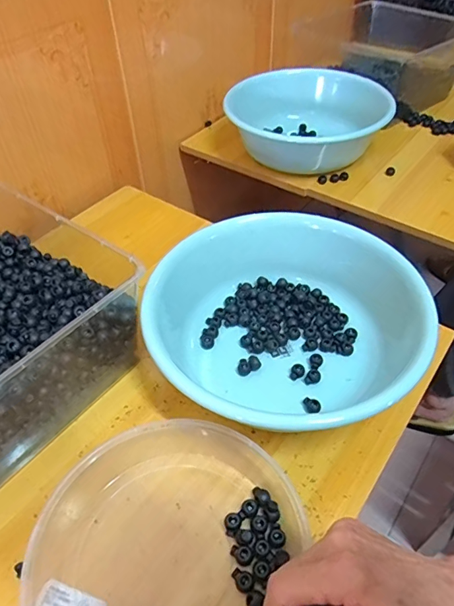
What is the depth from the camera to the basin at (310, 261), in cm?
51.1
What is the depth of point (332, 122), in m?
0.771
